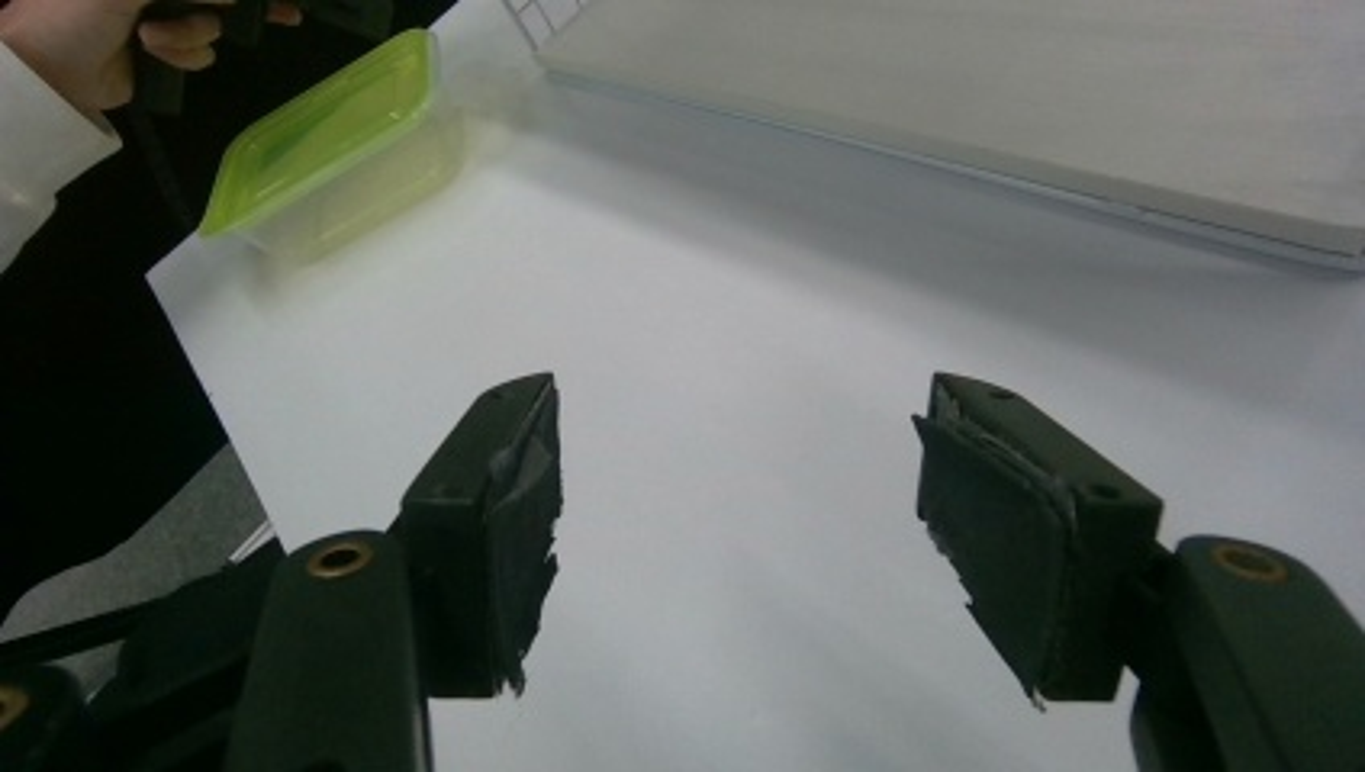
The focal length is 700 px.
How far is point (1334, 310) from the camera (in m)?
0.177
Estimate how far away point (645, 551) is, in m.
0.220
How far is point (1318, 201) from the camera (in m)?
0.179
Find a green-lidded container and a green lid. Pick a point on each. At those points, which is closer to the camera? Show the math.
Green-lidded container: pixel (352, 152), depth ~ 35.9 cm
Green lid: pixel (362, 107), depth ~ 41.0 cm
Depths: 35.9 < 41.0
Answer: green-lidded container
